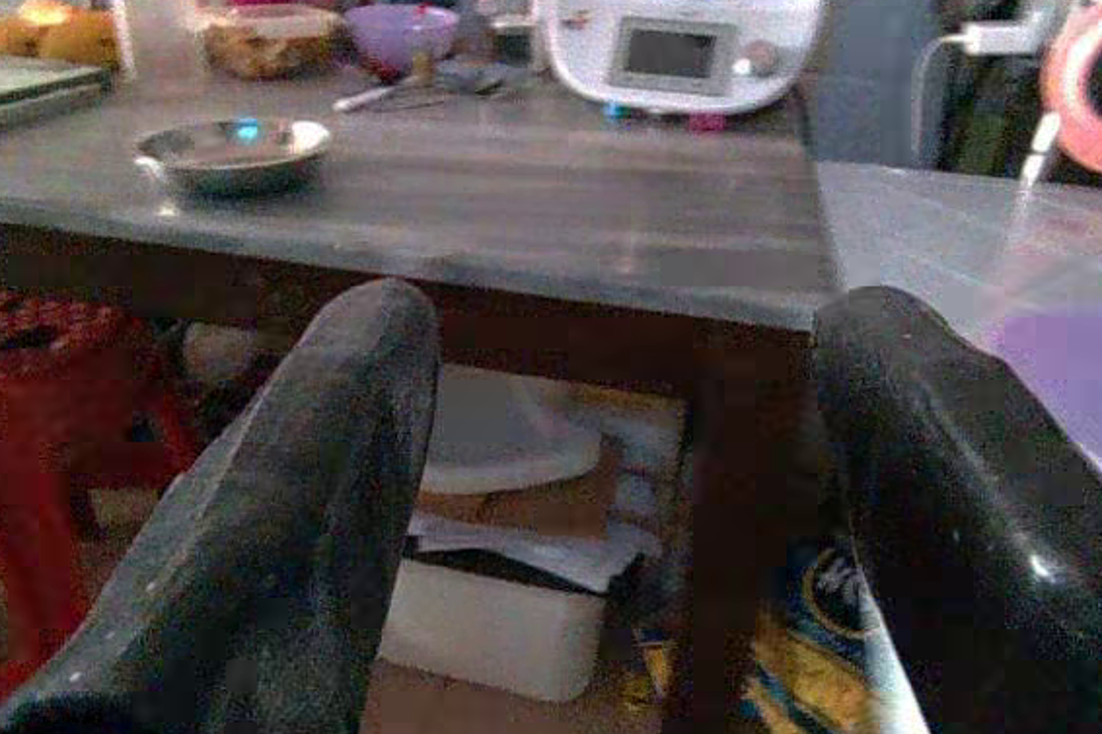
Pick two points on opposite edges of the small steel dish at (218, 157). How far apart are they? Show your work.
Actual size ≈ 12.5 cm
Endpoints: (137, 157), (320, 157)
Apparent size = 320 - 137 = 183 px
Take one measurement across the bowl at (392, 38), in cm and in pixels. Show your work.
Actual size ≈ 11.4 cm
Endpoints: (353, 38), (452, 38)
Apparent size = 452 - 353 = 99 px
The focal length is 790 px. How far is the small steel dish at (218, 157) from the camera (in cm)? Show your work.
Depth = focal length * actual size / apparent size = 790 * 12.5 / 183 = 54.0 cm
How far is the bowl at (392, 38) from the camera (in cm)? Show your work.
Depth = focal length * actual size / apparent size = 790 * 11.4 / 99 = 91.0 cm
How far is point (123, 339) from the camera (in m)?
0.86
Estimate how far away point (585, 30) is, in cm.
79.5
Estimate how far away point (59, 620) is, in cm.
81.0
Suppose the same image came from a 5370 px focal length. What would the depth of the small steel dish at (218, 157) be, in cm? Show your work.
Depth = focal length * actual size / apparent size = 5370 * 12.5 / 183 = 366.8 cm
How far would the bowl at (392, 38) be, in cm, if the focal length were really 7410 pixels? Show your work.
Depth = focal length * actual size / apparent size = 7410 * 11.4 / 99 = 853.3 cm
